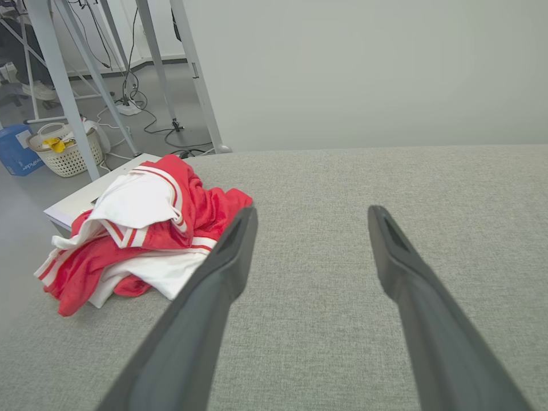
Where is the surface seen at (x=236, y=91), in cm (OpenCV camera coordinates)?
(-8.4, -25.7, 62.7)

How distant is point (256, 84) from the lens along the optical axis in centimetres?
60.6

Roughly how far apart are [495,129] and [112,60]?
2481 millimetres

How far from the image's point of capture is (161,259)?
260mm

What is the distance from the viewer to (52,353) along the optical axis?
240mm

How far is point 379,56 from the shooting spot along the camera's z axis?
506 mm

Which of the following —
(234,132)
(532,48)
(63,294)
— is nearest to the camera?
(63,294)

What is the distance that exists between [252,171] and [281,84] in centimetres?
28.6

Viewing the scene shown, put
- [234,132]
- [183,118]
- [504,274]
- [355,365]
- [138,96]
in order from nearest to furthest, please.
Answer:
[355,365] < [504,274] < [234,132] < [183,118] < [138,96]

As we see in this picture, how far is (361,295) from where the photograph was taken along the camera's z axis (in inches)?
8.90

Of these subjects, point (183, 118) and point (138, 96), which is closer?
point (183, 118)

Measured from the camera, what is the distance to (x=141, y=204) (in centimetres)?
25.4

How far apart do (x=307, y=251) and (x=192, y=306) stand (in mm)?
206

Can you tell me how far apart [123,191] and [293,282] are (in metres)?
0.17

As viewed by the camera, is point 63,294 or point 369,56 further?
point 369,56

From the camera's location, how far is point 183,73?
2265mm

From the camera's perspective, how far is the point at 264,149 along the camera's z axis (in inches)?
27.78

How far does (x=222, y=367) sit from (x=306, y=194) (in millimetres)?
198

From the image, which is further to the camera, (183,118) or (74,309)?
(183,118)

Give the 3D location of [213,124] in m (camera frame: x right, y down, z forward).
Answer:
(-0.149, -0.202, 0.700)

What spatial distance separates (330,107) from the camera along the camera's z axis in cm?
59.5

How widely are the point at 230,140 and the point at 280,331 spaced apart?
1.890ft

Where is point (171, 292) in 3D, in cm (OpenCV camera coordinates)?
(-8.8, 7.5, 25.0)
